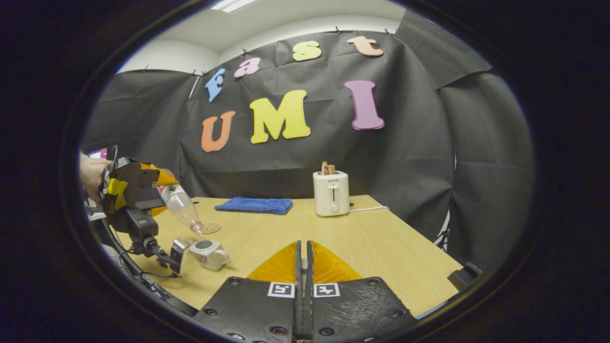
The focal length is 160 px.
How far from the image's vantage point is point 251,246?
336mm

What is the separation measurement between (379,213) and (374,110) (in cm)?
52.1

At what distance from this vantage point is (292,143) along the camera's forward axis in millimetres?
778

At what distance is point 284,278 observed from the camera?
0.08 m

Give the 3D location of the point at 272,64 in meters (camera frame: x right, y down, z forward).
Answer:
(-0.248, -0.903, 0.786)

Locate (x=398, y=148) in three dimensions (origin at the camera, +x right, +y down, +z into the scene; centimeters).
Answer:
(43.3, -14.4, 61.4)

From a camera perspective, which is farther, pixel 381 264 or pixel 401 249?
pixel 401 249

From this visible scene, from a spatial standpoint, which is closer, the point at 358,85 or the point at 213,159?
the point at 358,85

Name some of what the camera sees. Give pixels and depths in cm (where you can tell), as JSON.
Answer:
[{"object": "white toaster", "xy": [331, 193], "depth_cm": 51.5}, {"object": "teapot", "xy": [209, 253], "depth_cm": 19.9}, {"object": "folded blue cloth", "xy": [255, 205], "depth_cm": 65.0}, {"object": "wooden table", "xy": [381, 238], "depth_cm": 32.2}, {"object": "bottle", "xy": [183, 207]}]

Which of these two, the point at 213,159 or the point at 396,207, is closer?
the point at 396,207

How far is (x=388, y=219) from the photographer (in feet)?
1.41

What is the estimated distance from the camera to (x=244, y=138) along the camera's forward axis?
2.785 feet

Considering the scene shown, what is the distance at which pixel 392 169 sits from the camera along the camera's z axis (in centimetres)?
64.7

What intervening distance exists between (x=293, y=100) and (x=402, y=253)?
0.89 metres

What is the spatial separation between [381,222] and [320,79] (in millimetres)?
846

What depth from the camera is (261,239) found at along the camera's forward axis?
38.0 centimetres

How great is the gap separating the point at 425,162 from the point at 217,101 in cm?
143.6

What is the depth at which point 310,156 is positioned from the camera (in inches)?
29.50
